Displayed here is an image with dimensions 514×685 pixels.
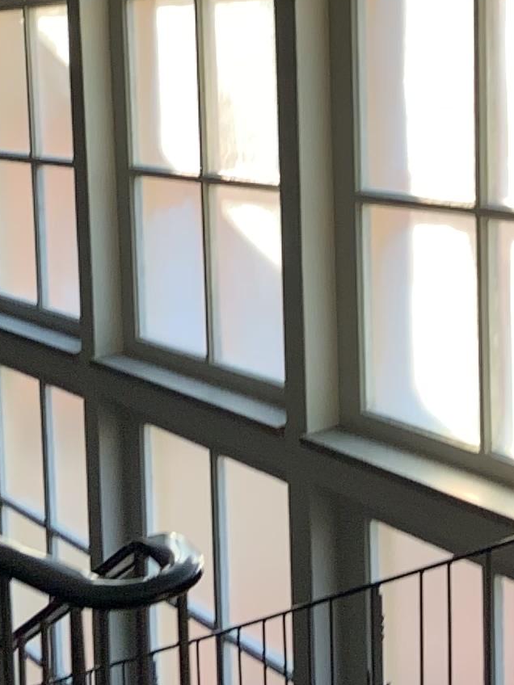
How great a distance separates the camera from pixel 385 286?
15.7 ft

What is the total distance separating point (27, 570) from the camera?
5.28 ft

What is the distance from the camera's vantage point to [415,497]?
178 inches

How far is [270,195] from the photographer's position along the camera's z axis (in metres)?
4.97

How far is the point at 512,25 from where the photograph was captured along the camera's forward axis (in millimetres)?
4082

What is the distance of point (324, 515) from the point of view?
5066mm

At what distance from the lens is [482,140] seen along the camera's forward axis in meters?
4.20

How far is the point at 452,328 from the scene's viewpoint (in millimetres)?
4482

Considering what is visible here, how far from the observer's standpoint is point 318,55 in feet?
15.5
